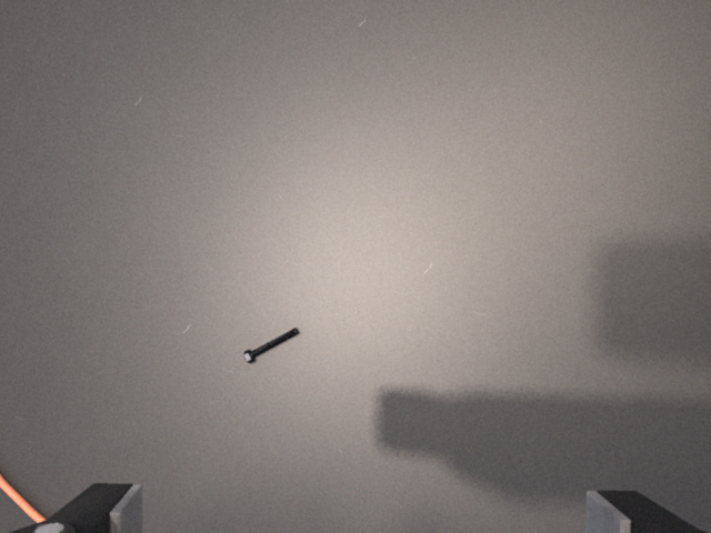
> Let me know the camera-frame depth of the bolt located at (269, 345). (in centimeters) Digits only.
35.4
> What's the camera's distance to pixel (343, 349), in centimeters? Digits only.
35.3
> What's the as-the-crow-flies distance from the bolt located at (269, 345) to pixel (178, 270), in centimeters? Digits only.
8.5
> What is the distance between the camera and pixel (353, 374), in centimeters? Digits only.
35.1
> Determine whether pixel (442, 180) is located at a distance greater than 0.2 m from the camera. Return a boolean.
True
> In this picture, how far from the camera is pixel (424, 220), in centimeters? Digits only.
34.9
